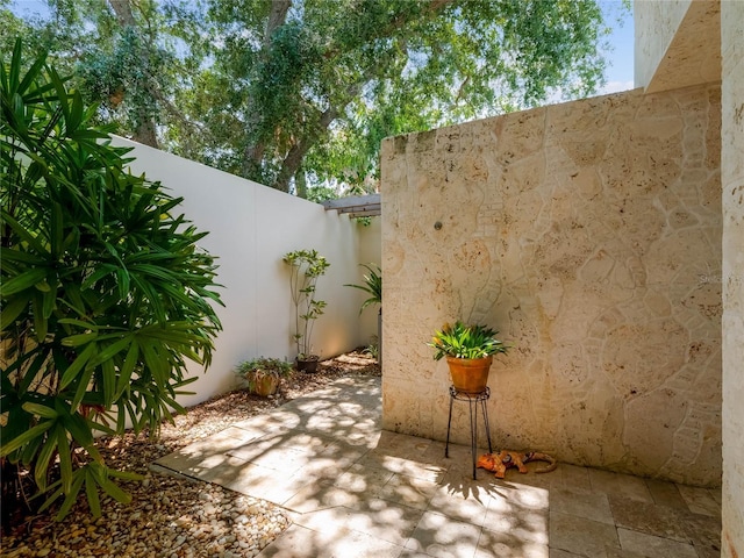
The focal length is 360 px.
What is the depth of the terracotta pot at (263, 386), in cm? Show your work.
Endpoints: (248, 385), (278, 385)
True span ≈ 33.7 cm
Apparent span = 278 - 248 = 30 px
Depth = focal length · true span / apparent span = 360 · 33.7 / 30 = 404.4 cm
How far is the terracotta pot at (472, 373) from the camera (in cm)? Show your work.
Endpoints: (445, 359), (493, 359)
True span ≈ 33.1 cm
Apparent span = 493 - 445 = 48 px
Depth = focal length · true span / apparent span = 360 · 33.1 / 48 = 248.2 cm
